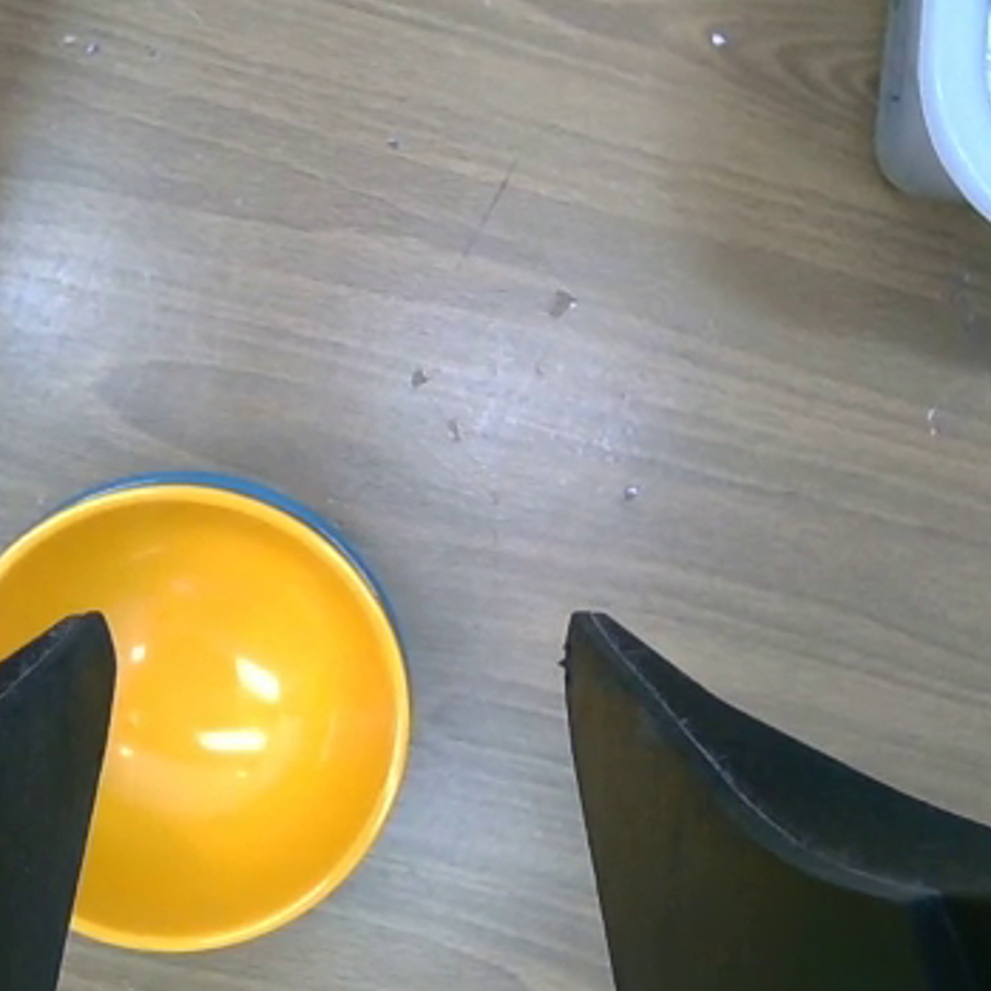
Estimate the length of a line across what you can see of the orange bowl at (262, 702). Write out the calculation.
Physical span ≈ 11.1 cm
Opposite edges: (81, 502), (311, 907)
Span in the image = sqrt((311 - 81)^2 + (907 - 502)^2) = 466 px
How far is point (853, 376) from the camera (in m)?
0.33
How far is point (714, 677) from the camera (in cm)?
33.4
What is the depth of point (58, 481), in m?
0.32
